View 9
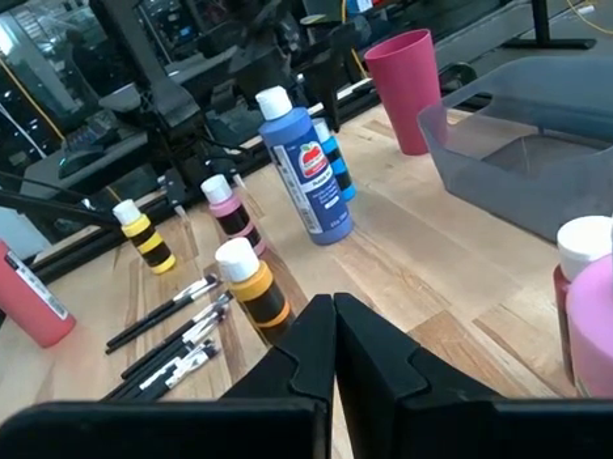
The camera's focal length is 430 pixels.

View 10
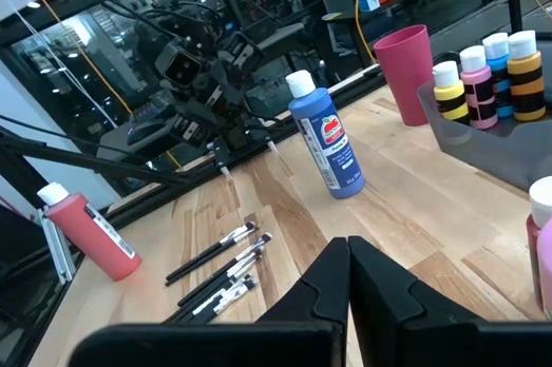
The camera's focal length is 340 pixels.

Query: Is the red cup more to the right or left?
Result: Right.
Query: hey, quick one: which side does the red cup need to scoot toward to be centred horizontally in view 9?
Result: Left.
